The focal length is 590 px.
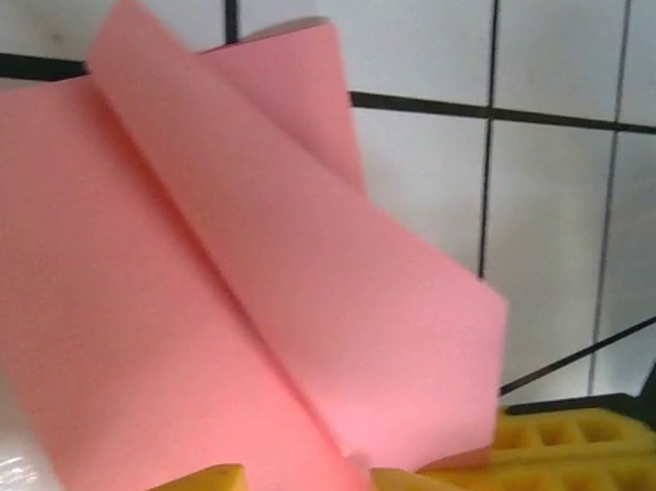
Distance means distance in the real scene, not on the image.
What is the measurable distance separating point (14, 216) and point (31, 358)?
2.6 cm

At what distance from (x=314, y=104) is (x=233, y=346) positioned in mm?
61

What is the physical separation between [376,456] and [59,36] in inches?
4.60

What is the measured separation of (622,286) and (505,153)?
13.2cm

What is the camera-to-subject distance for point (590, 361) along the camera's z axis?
275 mm

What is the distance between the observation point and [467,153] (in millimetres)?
188

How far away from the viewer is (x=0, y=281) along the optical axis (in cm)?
9.7

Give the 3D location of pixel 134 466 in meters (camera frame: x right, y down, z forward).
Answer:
(-0.040, 0.046, 0.117)

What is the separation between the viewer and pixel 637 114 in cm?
27.8

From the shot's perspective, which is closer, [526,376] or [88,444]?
[88,444]

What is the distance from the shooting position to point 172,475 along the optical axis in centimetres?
12.3

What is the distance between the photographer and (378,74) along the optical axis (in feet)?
0.51

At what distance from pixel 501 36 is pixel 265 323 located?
0.414 feet

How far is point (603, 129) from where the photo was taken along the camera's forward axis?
256mm

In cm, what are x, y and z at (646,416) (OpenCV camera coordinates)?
(8.6, 4.6, 16.0)

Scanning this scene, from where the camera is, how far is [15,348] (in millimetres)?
100

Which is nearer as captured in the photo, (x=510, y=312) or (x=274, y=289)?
(x=274, y=289)

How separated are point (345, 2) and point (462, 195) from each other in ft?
0.24

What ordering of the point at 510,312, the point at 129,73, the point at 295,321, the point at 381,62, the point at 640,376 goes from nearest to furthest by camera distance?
the point at 129,73 < the point at 295,321 < the point at 381,62 < the point at 510,312 < the point at 640,376

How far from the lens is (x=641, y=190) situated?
29.3cm

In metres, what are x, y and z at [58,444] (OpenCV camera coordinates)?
(-0.051, 0.038, 0.106)

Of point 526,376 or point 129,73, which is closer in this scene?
point 129,73

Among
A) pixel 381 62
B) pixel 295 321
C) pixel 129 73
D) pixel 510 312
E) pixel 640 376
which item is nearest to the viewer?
pixel 129 73
